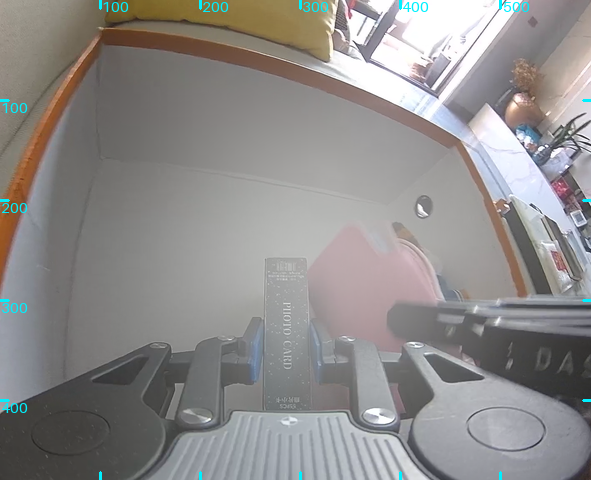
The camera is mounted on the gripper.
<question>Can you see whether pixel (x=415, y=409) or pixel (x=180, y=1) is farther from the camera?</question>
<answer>pixel (x=180, y=1)</answer>
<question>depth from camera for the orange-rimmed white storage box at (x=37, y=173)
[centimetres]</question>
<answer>8.0</answer>
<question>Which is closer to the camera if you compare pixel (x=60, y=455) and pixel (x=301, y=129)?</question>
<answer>pixel (x=60, y=455)</answer>
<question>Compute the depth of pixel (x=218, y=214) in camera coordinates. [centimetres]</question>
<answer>22.1</answer>
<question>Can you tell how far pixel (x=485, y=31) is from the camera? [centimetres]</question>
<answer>174.4</answer>
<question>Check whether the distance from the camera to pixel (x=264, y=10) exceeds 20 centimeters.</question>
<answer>yes</answer>
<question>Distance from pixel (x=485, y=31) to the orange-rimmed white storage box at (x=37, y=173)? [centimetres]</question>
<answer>286.5</answer>
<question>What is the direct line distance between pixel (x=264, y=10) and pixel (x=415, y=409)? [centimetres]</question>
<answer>63.1</answer>
